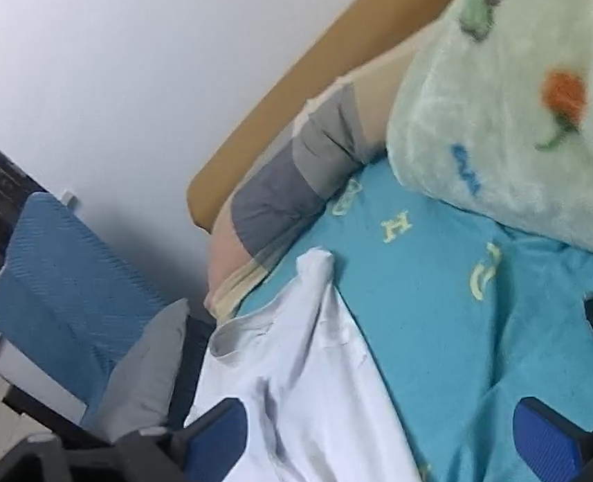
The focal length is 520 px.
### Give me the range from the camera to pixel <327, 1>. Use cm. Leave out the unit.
111.6

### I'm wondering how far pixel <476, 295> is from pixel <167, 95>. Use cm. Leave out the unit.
105.5

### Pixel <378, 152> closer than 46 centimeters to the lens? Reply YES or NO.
NO

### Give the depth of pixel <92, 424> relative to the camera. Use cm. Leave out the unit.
116.0

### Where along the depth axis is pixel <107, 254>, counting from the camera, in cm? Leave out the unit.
127.3

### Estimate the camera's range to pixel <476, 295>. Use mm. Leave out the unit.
431

